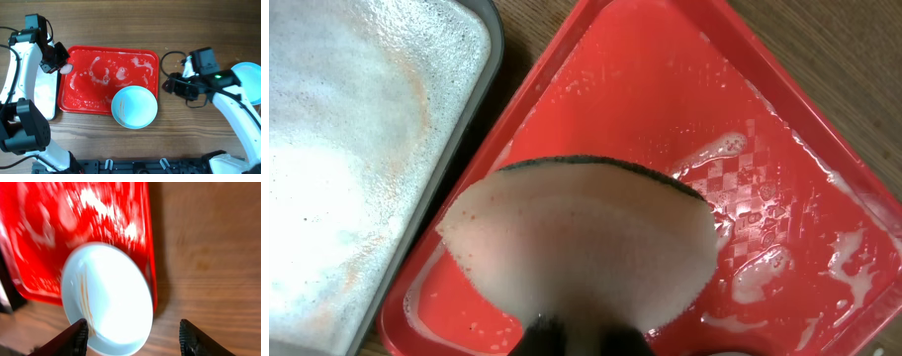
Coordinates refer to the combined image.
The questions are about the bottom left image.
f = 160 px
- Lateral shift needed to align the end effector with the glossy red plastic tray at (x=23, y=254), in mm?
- I'd say 259 millimeters to the left.
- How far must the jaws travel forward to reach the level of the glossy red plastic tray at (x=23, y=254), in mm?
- Looks like 272 millimeters.
